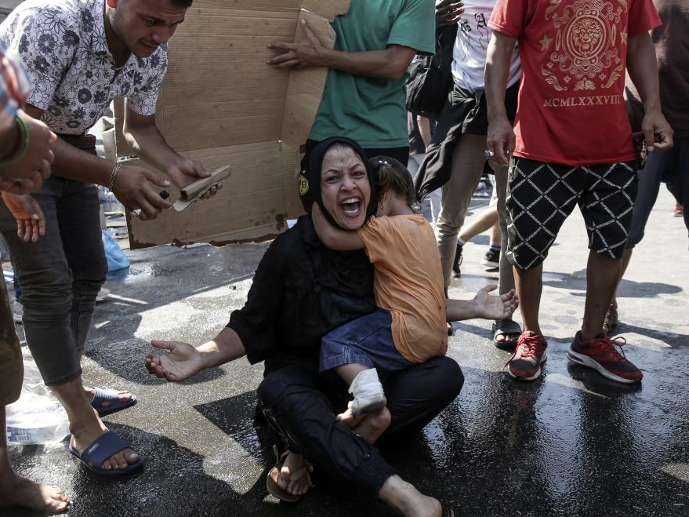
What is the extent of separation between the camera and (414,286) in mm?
2655

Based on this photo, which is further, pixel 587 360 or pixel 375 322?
pixel 587 360

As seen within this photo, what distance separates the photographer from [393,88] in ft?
10.8

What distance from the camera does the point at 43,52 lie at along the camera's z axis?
226 centimetres

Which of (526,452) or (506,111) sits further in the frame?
(506,111)

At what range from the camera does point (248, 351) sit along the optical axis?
8.72 feet

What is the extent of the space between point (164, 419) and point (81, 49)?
1.55 m

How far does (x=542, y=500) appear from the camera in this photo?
2.39m

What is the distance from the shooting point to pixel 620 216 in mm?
3245

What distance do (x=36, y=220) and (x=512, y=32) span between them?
86.4 inches

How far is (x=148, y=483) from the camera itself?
2.52 metres

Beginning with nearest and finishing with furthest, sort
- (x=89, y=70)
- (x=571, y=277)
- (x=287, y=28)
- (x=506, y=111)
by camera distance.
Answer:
(x=89, y=70) < (x=287, y=28) < (x=506, y=111) < (x=571, y=277)

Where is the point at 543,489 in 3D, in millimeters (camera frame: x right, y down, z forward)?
(698, 809, 2460)

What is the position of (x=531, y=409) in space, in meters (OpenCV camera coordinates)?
(0.83, 0.67, 3.10)

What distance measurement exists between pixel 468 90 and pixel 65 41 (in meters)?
2.26

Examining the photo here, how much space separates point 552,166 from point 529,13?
699 mm

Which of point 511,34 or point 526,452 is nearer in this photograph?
point 526,452

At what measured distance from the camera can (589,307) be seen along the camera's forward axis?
11.6ft

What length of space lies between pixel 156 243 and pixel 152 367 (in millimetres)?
976

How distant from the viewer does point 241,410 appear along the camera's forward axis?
10.1ft

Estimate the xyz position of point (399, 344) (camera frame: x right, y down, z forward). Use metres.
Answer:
(0.20, 0.32, 2.59)

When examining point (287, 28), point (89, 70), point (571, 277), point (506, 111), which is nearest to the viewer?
point (89, 70)

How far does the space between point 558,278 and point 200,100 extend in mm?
3312
